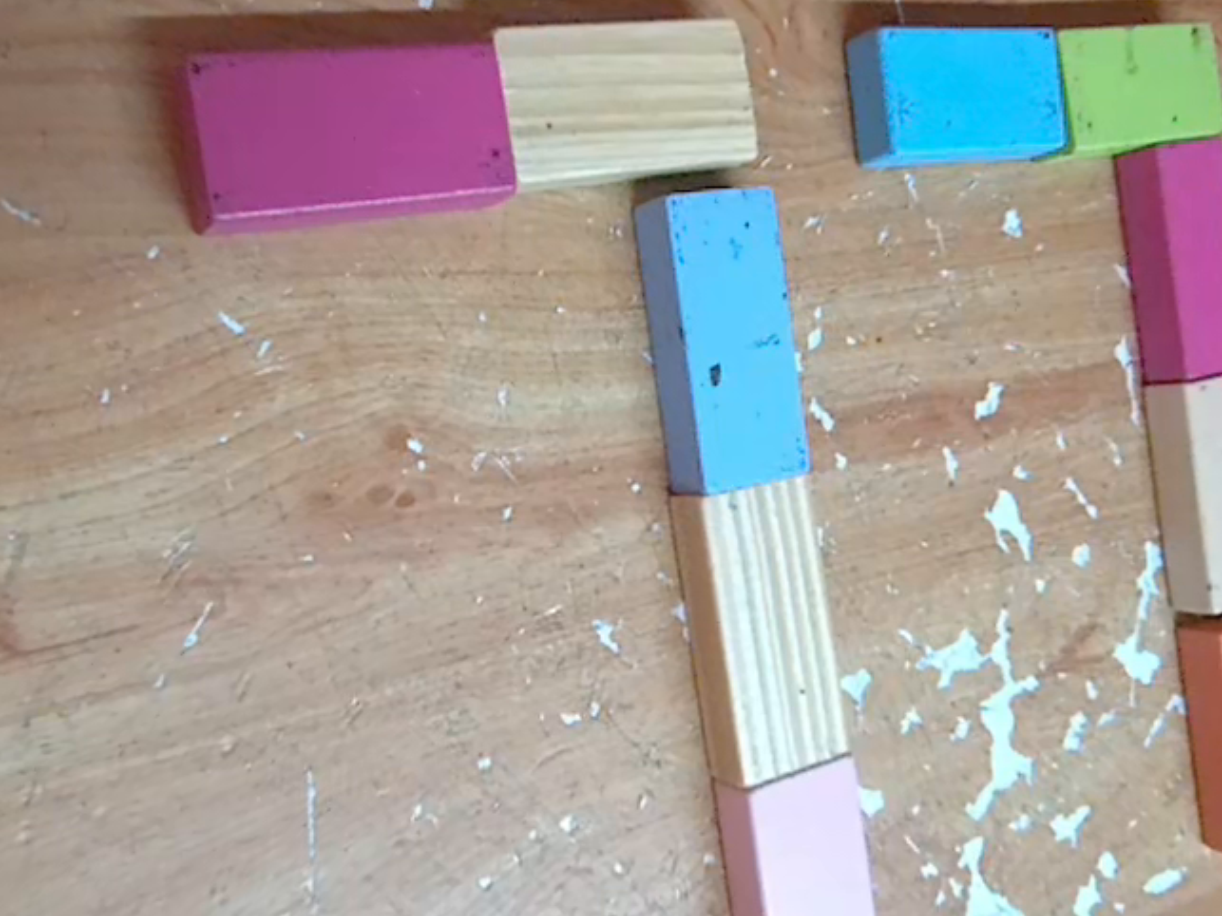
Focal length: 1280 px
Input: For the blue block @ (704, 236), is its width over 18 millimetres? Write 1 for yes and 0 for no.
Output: 1
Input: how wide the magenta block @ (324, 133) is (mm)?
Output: I'd estimate 29 millimetres.
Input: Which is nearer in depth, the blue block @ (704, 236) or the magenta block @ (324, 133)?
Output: the magenta block
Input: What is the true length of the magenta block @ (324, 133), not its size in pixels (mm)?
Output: Around 60 millimetres long.
